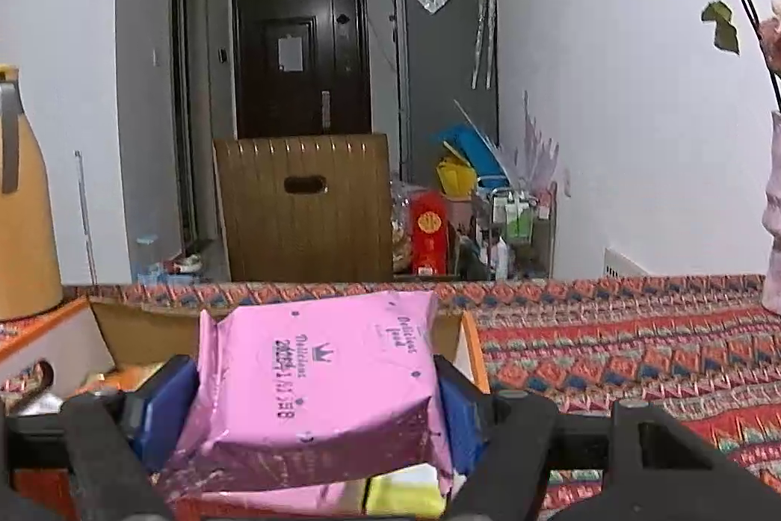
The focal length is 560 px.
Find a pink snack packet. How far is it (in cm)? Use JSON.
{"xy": [318, 392], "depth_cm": 11.8}
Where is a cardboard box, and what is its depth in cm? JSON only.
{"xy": [85, 338], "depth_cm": 44.6}
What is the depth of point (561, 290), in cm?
62.5
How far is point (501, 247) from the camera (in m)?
2.018
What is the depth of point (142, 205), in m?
3.052
